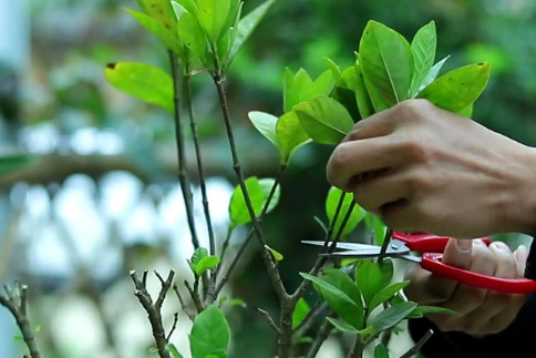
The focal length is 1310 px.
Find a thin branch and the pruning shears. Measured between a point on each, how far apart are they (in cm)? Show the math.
Thin branch: pixel (181, 149), depth: about 100.5 cm
Pruning shears: pixel (429, 261), depth: about 98.4 cm
Gap in the image plane: about 20.6 cm
Depth gap = 100.5 - 98.4 = 2.1 cm
Straight-line distance = sqrt(gap in the image plane^2 + depth gap^2) = sqrt(20.6^2 + 2.1^2) = 20.7 cm
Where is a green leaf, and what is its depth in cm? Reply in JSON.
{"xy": [385, 65], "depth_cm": 83.6}
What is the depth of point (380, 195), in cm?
84.7
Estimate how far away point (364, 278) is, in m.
0.87
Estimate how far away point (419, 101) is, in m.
0.84
